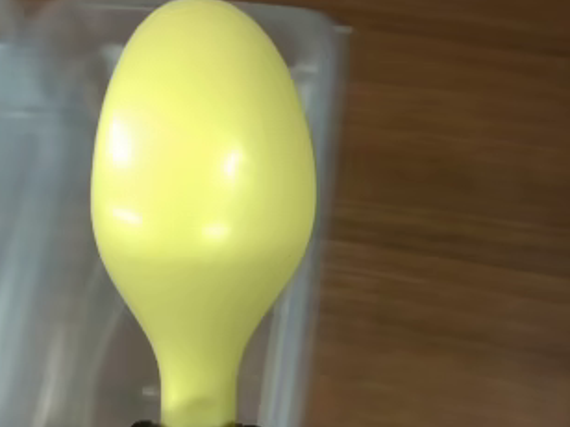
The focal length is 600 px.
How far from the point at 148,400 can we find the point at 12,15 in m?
0.19

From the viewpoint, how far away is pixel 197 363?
0.09 m

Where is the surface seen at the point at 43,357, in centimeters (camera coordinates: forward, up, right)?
(29.8, -7.6, -12.6)

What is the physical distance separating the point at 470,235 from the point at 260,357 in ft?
0.41

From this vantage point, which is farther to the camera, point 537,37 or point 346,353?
point 537,37

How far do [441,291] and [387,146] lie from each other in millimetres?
82

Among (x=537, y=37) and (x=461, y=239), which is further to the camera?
(x=537, y=37)

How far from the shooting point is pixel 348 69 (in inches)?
13.90

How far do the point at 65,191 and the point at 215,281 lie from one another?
269mm

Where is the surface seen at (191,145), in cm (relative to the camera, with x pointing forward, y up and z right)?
(8.3, 1.0, -1.3)

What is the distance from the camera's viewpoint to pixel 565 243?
321 millimetres

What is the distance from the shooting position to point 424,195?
32.9 cm

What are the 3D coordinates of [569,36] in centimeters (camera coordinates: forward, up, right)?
(36.0, 9.8, 15.4)

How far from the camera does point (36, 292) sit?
309 mm

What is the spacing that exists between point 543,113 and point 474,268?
96 millimetres

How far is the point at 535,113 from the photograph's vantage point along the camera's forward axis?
0.34m

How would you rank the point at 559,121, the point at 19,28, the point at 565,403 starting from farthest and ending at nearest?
1. the point at 559,121
2. the point at 565,403
3. the point at 19,28

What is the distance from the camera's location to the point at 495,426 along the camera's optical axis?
29.2 cm

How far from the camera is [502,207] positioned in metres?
0.33

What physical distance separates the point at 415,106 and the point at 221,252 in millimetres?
279

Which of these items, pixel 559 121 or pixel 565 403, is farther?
pixel 559 121

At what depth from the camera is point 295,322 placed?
12.04 inches

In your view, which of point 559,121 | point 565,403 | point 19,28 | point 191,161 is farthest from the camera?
point 559,121
